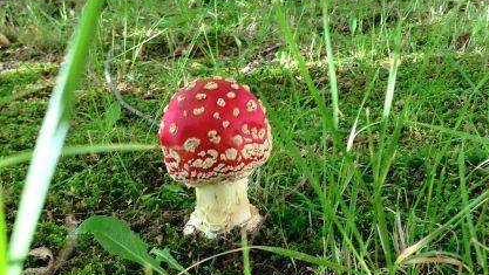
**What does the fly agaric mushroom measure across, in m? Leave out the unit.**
0.067

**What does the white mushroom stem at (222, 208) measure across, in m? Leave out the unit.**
0.032

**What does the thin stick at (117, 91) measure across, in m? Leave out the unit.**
0.005

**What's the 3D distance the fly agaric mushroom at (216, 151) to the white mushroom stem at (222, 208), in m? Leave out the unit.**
0.047

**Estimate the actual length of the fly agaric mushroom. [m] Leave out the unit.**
0.096

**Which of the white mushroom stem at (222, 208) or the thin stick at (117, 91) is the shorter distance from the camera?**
white mushroom stem

